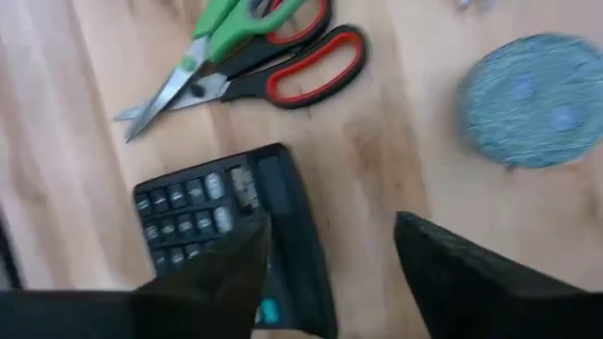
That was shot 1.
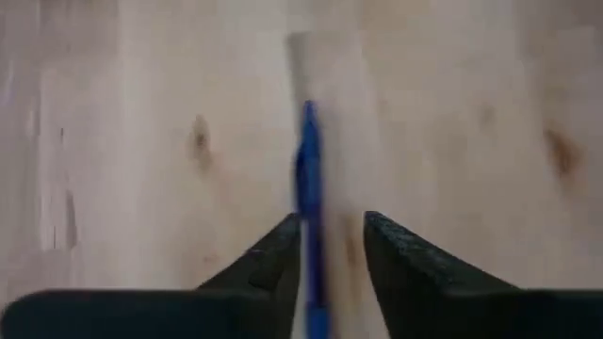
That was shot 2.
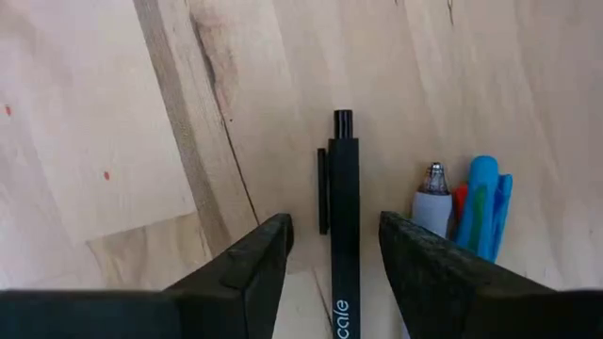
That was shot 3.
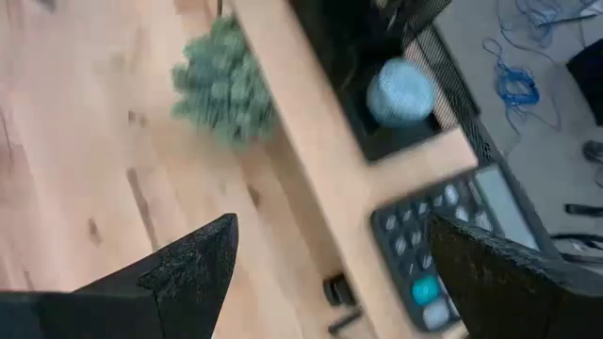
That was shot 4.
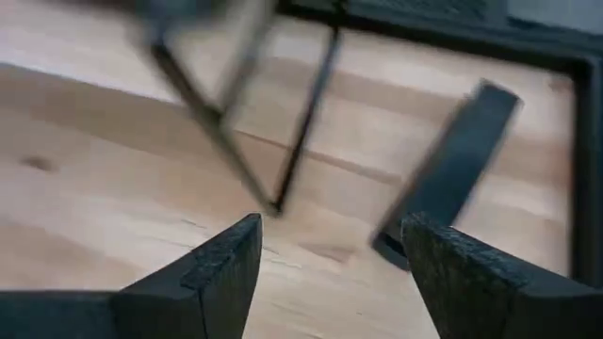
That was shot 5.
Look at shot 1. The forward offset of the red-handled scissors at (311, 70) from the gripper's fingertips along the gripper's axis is 11.0 cm.
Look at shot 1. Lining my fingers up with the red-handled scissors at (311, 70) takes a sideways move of 0.5 cm left.
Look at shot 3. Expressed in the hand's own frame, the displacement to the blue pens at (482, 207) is 4.1 cm right, 1.5 cm up and 1.8 cm back.
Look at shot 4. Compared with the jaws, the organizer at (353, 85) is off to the right.
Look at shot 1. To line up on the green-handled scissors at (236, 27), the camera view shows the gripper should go up.
